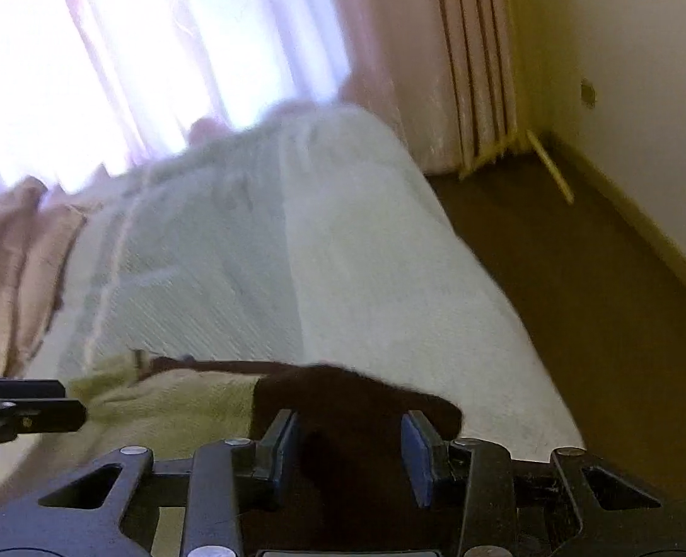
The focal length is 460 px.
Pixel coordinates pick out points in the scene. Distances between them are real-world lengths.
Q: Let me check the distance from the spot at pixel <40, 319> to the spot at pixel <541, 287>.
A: 117.5 centimeters.
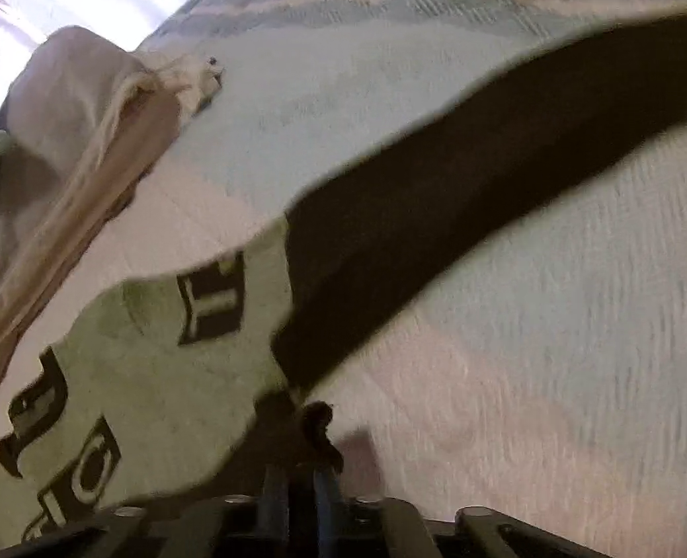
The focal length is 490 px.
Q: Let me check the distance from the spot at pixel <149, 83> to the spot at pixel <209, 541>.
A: 48.6 centimeters.
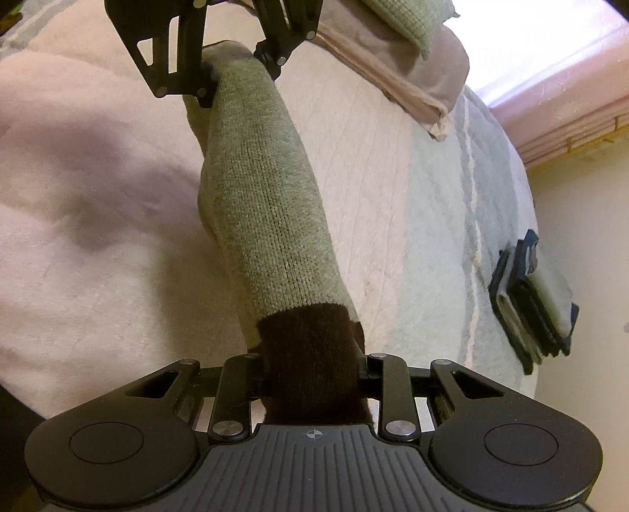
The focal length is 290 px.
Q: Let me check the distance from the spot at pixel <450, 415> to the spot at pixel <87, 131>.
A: 45.4 centimeters.
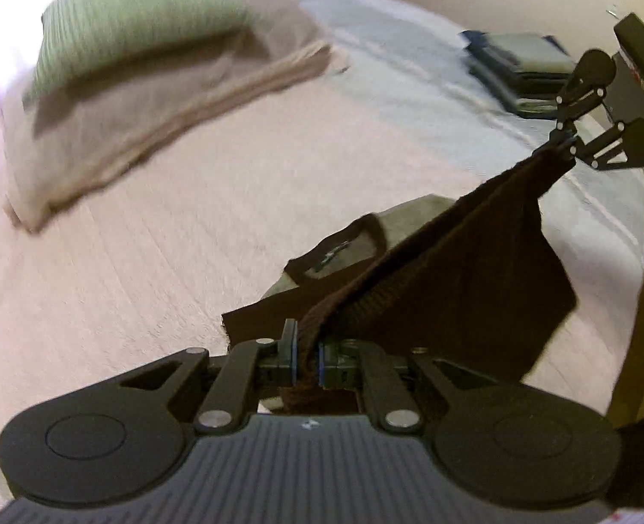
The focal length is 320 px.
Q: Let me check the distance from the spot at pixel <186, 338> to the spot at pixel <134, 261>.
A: 14.0 centimeters.
